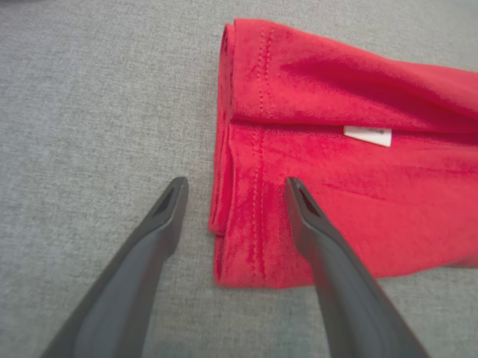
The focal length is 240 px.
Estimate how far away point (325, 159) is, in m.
0.12
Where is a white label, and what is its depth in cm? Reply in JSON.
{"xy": [376, 135], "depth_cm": 12.5}
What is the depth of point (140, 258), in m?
0.07
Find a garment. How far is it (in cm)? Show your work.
Position in the image: (433, 200)
Endpoints: (378, 55), (378, 276)
Span in the image = 276 − 55 = 221 px
Physical span ≈ 9.7 cm
Distance from the camera = focal length × physical span / span in the image = 240 × 9.7 / 221 = 10.5 cm
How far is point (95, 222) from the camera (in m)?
0.09
